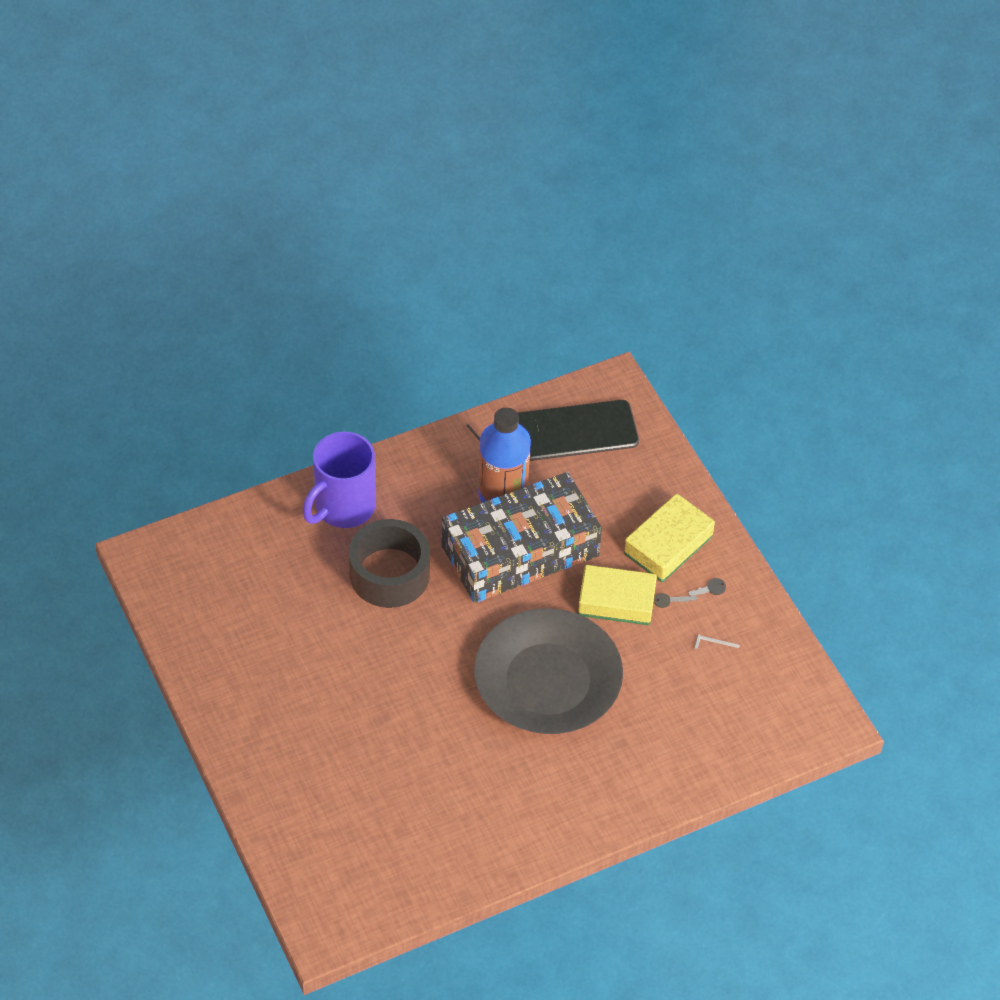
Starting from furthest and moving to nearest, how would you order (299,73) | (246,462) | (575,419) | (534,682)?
1. (299,73)
2. (246,462)
3. (575,419)
4. (534,682)

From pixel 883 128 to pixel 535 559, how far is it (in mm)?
1822

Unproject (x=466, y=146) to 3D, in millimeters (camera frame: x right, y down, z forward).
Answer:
(-60, -629, 4597)

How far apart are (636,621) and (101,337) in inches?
59.74

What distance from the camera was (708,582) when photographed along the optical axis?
315.5cm

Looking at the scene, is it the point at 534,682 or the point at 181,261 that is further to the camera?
the point at 181,261

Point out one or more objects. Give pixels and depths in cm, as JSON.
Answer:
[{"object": "phone", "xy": [580, 429], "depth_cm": 328.3}, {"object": "bottle", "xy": [503, 456], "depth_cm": 312.5}]

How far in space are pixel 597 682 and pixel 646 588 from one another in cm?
13.7

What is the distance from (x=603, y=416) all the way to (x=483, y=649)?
39.5cm

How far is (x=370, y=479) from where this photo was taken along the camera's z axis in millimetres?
3144

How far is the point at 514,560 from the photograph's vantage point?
3.096 m

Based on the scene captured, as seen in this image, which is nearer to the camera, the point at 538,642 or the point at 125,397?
the point at 538,642

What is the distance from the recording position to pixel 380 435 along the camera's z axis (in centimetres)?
420.9

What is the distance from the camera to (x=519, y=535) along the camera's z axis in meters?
3.117

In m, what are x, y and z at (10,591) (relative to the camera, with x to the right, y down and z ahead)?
(-0.759, 0.142, 4.009)

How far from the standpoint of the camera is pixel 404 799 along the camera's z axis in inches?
116.88

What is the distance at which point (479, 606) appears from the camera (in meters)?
3.129

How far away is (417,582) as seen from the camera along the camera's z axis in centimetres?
310.6
